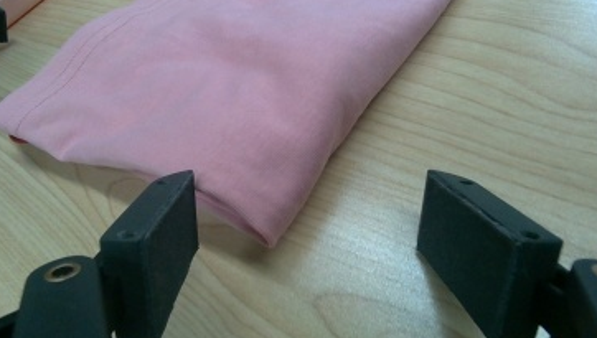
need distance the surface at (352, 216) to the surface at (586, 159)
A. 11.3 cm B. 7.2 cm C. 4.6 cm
B. 7.2 cm
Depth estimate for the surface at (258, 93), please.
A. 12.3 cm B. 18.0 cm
A. 12.3 cm
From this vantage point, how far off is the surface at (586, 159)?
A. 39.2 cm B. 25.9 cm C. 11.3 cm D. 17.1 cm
C. 11.3 cm
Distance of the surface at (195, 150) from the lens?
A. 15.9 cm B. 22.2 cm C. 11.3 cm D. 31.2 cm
C. 11.3 cm
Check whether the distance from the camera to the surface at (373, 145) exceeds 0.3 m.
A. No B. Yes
A. No
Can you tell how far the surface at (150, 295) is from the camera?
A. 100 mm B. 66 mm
B. 66 mm
